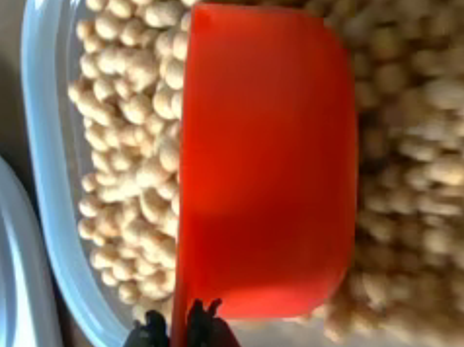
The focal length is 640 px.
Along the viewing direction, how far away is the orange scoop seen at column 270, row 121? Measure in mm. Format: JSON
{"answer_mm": 105}

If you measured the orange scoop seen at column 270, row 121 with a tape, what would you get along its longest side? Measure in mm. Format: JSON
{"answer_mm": 55}

